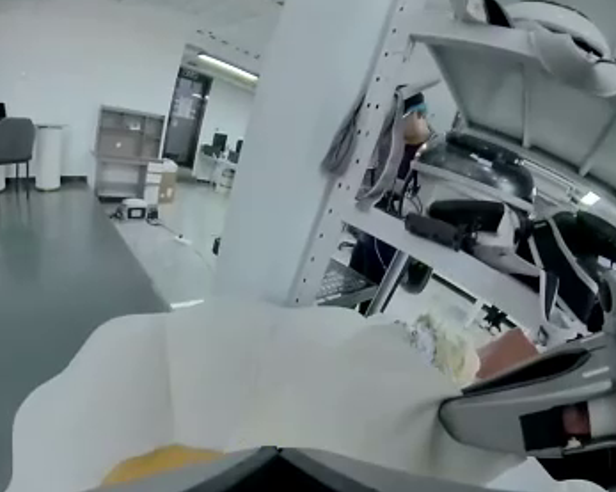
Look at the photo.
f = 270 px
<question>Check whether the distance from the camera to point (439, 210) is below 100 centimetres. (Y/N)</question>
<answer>Y.</answer>
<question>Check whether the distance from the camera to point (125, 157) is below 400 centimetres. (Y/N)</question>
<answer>Y.</answer>
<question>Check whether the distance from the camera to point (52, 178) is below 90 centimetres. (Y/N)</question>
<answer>N.</answer>
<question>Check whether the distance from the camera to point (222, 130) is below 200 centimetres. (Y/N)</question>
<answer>N.</answer>
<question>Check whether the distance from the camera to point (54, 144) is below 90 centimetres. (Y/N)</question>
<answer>N.</answer>
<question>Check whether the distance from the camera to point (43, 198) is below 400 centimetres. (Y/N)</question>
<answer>Y.</answer>
